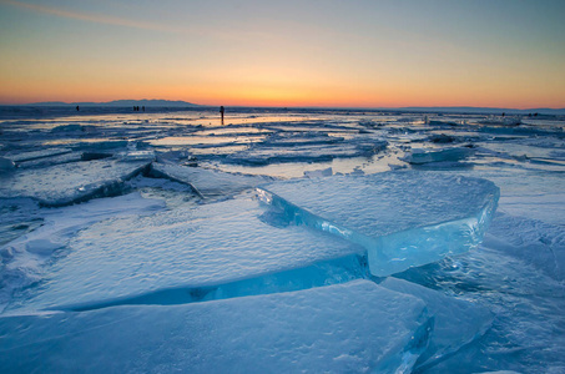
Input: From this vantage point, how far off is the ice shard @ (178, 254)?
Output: approximately 5.5 ft
